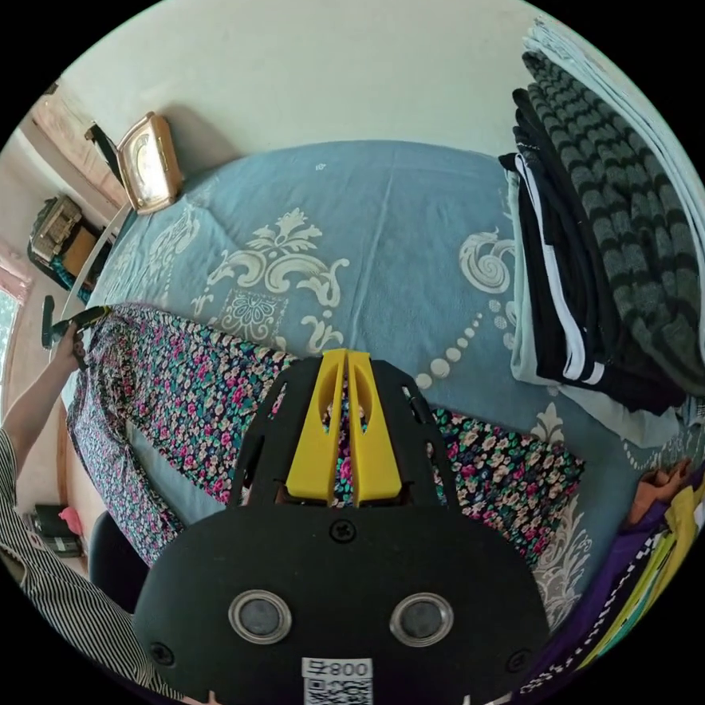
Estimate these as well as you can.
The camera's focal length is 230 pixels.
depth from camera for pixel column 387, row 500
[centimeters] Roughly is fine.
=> 6cm.
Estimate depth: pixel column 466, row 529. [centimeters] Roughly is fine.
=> 4cm.
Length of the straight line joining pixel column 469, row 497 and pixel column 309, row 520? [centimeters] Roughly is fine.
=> 22cm.
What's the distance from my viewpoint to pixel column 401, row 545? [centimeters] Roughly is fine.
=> 4cm.
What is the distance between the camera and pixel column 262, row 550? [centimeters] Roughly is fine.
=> 4cm.
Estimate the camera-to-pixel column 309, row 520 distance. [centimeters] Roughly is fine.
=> 4cm.
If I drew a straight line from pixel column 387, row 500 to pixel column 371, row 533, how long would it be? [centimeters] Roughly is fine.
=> 2cm.
